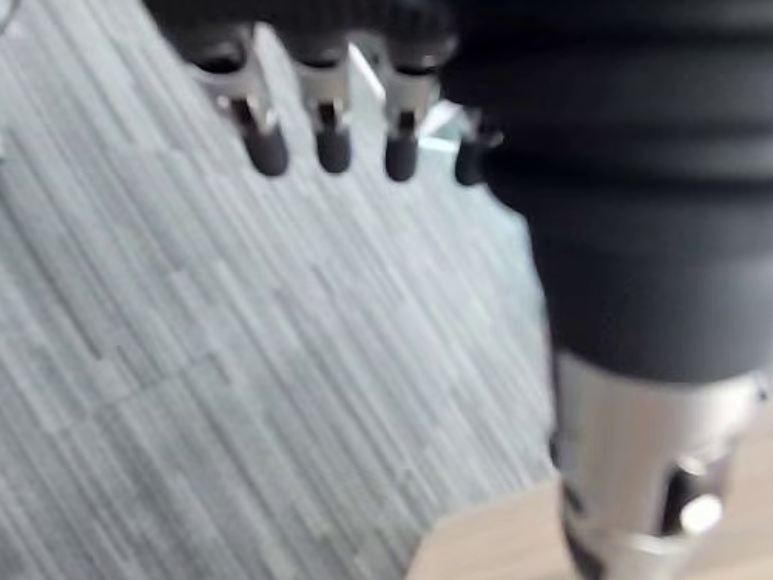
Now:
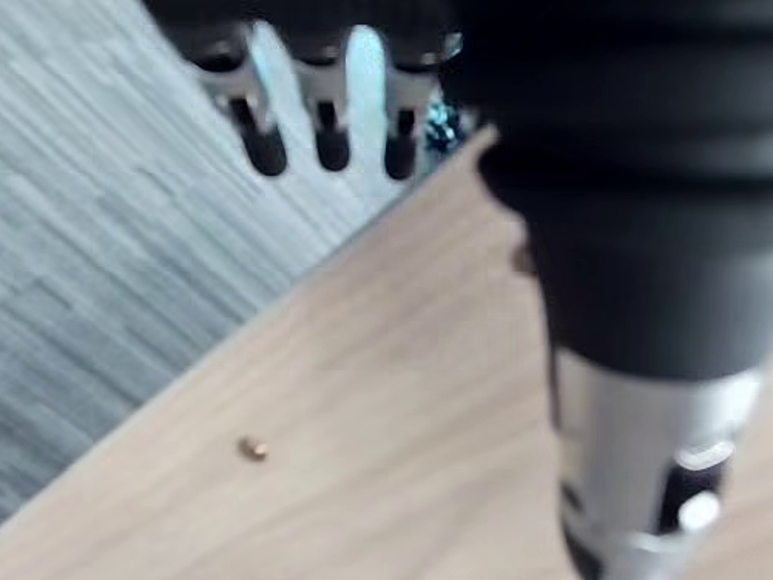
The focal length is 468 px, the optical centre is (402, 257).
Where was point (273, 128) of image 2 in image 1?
on the gripper
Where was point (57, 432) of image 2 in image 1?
[186, 505]
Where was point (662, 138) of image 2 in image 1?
on the gripper
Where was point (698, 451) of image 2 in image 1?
on the gripper
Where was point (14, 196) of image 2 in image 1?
[214, 276]
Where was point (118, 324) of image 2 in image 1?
[260, 408]
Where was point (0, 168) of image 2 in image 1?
[210, 251]
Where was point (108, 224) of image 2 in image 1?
[275, 311]
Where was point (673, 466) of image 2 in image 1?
on the gripper
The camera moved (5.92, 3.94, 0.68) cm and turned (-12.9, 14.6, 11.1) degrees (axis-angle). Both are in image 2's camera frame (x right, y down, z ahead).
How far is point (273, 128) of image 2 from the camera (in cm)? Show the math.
In image 1: it moves with the camera, so can't triangulate
Depth by eye ≈ 16.7 cm
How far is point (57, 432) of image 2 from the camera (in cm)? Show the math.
In image 1: (186, 505)
Lens distortion: small
Without the rotation = (186, 505) rotated by (12.9, -14.6, -11.1) degrees = (101, 456)
Parallax in x = 101 - 57 = 44 px
Pixels from centre = 101 - 402 = -301 px
Depth = (focal length · move right - pixels from centre · move ahead) / parallax = (468 · 5.92 - (-301) · 0.68) / 44 = (2770.56 - (-204.68)) / 44 = 2975.24 / 44 = 67.6 cm
